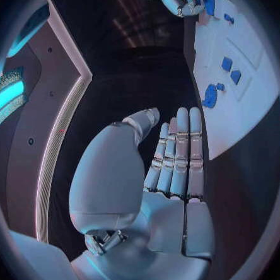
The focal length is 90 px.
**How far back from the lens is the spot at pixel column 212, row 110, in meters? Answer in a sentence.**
The camera is 0.20 m from the spot at pixel column 212, row 110.

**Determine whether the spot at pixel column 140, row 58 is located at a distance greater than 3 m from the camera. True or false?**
False.

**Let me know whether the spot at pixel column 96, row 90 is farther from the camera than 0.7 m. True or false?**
True.

